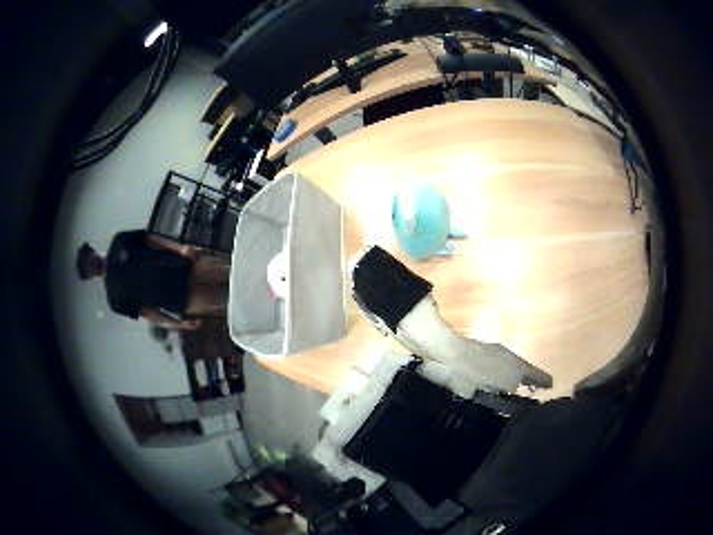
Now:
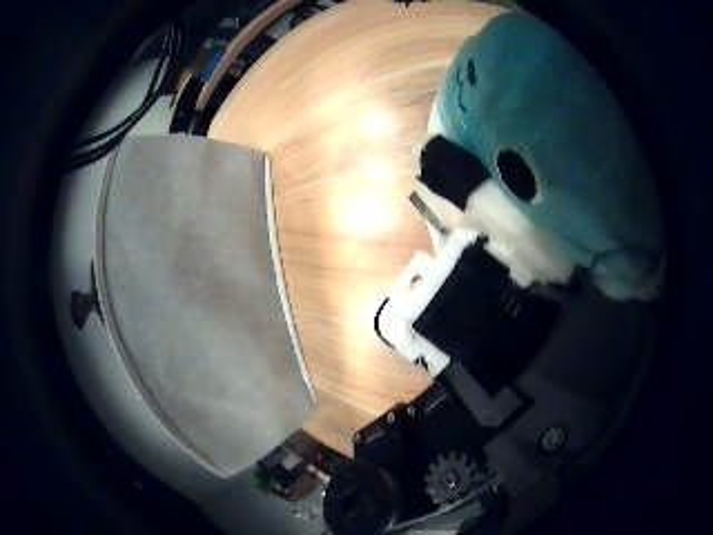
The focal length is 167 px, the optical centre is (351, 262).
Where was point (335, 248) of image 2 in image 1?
[371, 238]
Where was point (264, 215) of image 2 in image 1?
[341, 227]
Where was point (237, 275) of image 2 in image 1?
[334, 243]
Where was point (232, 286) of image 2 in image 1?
[332, 245]
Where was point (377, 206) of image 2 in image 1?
[385, 224]
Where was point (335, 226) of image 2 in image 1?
[372, 231]
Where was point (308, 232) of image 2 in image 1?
[361, 234]
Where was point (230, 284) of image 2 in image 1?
[332, 244]
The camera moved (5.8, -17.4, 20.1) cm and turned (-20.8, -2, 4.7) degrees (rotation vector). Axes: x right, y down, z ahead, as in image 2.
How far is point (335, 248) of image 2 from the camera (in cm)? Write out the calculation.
In image 1: (371, 238)
Lens distortion: small
Corrected for the turn = (371, 238) rotated by (20.8, 2, -4.7) degrees = (375, 167)
Disparity in y = 167 - 248 = -81 px
Pixels from centre = 167 - 262 = -95 px
Depth = (focal length × move down - pixels from centre × move ahead) / disparity = (167 × (-17.4) - (-95) × 20.1) / (-81) = (-2905.8 - (-1909.5)) / (-81) = -996.3 / (-81) = 12.3 cm
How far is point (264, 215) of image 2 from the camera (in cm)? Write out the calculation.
In image 1: (341, 227)
Lens distortion: too large to triangulate
Depth ≈ 14.2 cm
